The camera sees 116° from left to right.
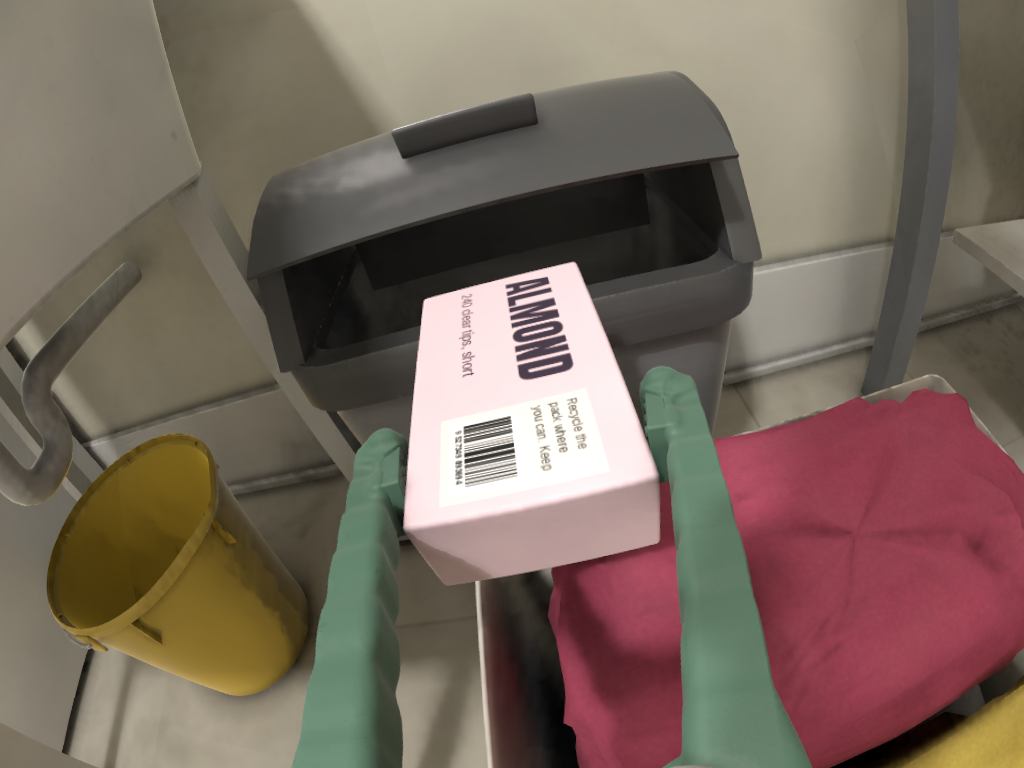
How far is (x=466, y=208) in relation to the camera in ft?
0.747

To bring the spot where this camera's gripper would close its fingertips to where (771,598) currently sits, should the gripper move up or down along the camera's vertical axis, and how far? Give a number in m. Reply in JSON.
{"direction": "down", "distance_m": 0.063}

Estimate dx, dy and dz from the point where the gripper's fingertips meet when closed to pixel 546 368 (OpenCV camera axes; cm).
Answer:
(0.6, -2.2, -0.8)

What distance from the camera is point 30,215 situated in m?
0.160

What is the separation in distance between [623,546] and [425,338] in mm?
108

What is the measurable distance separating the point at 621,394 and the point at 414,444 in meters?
0.064

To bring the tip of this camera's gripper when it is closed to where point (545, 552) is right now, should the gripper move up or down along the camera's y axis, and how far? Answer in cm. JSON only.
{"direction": "down", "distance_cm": 3.2}

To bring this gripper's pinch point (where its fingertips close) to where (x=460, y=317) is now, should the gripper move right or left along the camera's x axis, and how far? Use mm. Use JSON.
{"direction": "left", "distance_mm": 25}

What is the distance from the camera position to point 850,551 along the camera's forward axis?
6.61 inches

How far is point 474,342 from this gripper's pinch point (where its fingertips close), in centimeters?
3.9

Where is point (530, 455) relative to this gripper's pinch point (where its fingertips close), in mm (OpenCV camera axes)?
(0, 3, -34)

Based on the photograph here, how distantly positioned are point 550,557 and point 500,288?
114 mm

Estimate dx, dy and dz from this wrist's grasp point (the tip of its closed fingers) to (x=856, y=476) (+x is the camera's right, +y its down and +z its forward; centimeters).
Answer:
(15.0, 2.5, 1.6)

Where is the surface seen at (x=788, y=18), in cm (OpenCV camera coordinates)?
(32.7, -43.2, 42.5)

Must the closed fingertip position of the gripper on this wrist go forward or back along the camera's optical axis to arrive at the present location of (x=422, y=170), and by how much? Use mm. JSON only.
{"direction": "forward", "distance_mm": 68}

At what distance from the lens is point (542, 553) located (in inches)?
5.57

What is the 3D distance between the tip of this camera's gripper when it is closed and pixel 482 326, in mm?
46

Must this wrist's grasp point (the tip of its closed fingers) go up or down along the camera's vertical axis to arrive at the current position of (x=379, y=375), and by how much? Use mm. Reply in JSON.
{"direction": "up", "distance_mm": 22}

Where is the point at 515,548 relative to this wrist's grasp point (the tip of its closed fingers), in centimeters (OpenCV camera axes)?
(-0.4, 3.0, -3.4)

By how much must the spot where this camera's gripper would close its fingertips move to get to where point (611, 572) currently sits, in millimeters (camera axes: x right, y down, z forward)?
(36, 61, 23)
